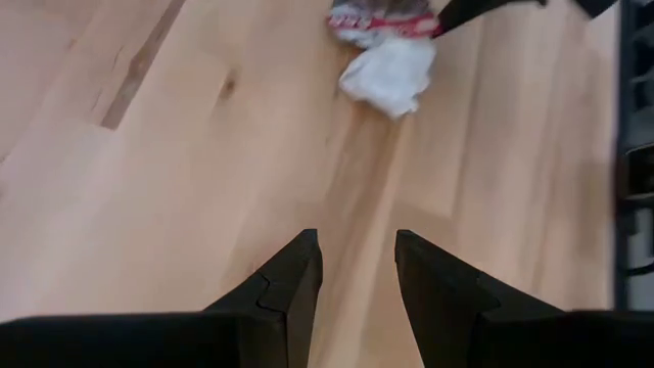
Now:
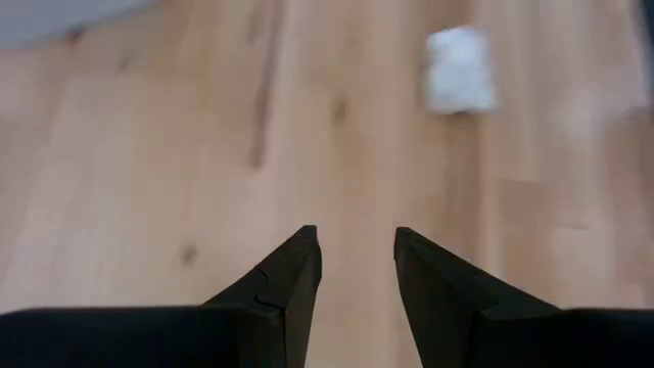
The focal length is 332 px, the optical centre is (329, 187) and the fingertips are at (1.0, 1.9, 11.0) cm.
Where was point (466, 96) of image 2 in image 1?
[392, 103]
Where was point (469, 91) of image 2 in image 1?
[397, 99]
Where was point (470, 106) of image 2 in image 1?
[391, 110]
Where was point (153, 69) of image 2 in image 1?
out of view
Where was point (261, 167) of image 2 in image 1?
[113, 127]
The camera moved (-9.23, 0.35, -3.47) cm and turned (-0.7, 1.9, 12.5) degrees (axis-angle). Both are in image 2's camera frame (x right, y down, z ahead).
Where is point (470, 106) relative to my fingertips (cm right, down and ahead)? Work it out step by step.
Match in image 1: (391, 110)
Lens distortion: small
With the camera's turn undone = (391, 110) rotated by (0.7, -1.9, -12.5) degrees = (361, 96)
Disparity in x = 361 - 470 = -109 px
Pixels from centre = 361 - 329 = 32 px
Depth = (focal length * move right - pixels from centre * move ahead) / disparity = (332 * (-9.23) - 32 * (-3.47)) / (-109) = (-3064.36 - (-111.04)) / (-109) = -2953.32 / (-109) = 27.1 cm
Right of the camera = (x - centre x) * depth / focal length = (470 - 329) * 27.1 / 332 = 11.5 cm
Down from the camera = (y - centre y) * depth / focal length = (106 - 187) * 27.1 / 332 = -6.6 cm
From the fingertips = (right, down, depth) - fingertips = (11.5, -6.6, 27.1) - (1.0, 1.9, 11.0) = (10.5, -8.5, 16.1) cm
Between the fingers? no
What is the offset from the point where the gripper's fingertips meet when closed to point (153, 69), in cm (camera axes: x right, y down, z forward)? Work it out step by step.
Match in image 1: out of view, so can't triangulate
Depth ≈ 22.5 cm
Right of the camera = (x - centre x) * depth / focal length = (153 - 329) * 22.5 / 332 = -11.9 cm
Down from the camera = (y - centre y) * depth / focal length = (69 - 187) * 22.5 / 332 = -8.0 cm
From the fingertips = (right, down, depth) - fingertips = (-11.9, -8.0, 22.5) - (1.0, 1.9, 11.0) = (-12.9, -9.9, 11.5) cm
Between the fingers? no
